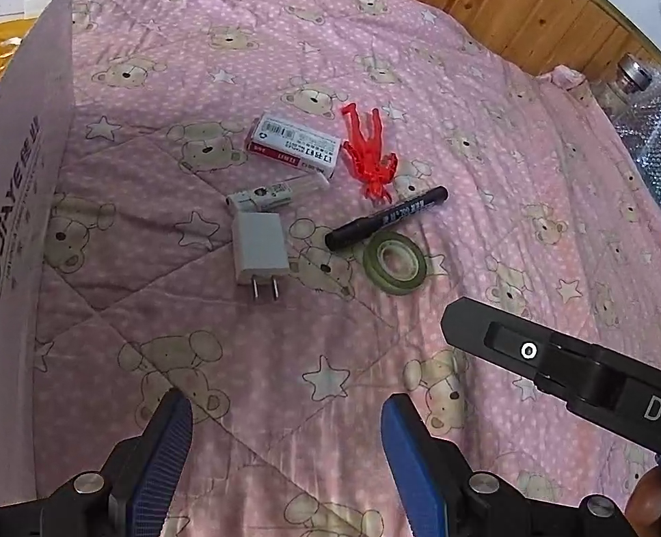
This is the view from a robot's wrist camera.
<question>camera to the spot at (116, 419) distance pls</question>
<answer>approximately 19 cm</answer>
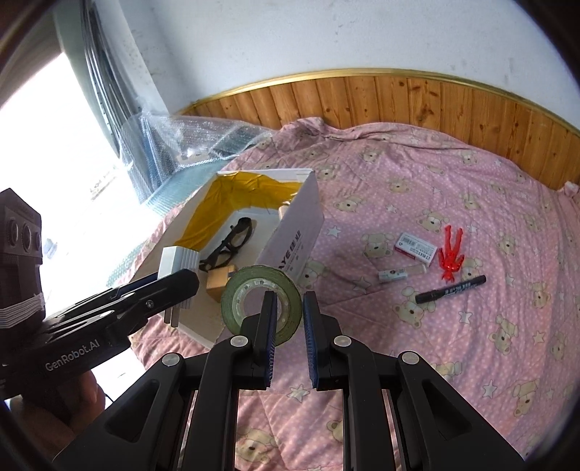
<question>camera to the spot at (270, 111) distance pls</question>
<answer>approximately 72 cm</answer>
